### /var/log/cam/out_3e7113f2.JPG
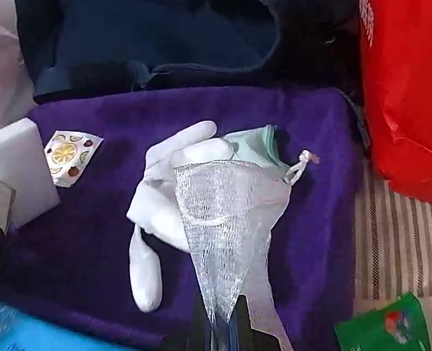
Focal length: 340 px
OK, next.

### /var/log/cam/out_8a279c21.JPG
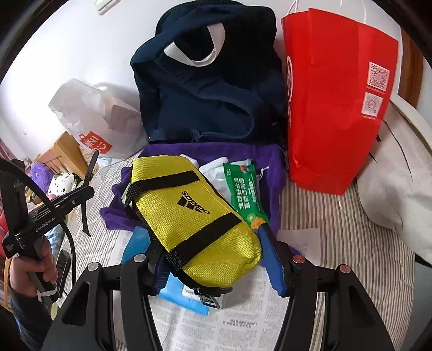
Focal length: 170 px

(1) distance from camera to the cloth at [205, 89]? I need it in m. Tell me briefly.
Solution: It's 0.282 metres away.
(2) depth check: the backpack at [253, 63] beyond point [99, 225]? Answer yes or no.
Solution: no
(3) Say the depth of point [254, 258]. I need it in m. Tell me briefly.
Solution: I'd say 0.092 metres.
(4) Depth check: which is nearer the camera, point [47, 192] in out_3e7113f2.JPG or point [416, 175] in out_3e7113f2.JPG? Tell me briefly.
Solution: Closer: point [416, 175] in out_3e7113f2.JPG
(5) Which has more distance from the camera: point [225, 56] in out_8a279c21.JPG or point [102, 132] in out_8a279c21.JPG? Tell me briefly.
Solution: Farther: point [102, 132] in out_8a279c21.JPG
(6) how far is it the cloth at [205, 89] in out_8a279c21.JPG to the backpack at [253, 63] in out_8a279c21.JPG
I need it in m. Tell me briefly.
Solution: ~0.112 metres
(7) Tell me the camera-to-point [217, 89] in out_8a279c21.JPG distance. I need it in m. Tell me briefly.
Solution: Roughly 0.279 metres from the viewpoint.
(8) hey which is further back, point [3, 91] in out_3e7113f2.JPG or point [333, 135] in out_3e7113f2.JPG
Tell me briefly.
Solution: Point [3, 91] in out_3e7113f2.JPG is farther.
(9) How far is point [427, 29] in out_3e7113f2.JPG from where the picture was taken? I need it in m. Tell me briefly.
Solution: It's roughly 0.129 metres from the lens.
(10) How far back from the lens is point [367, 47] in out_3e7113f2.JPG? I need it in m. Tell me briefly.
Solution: It's roughly 0.222 metres from the lens.
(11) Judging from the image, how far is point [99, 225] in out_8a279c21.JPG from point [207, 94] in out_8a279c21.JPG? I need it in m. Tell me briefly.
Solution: About 0.393 metres, straight-line.
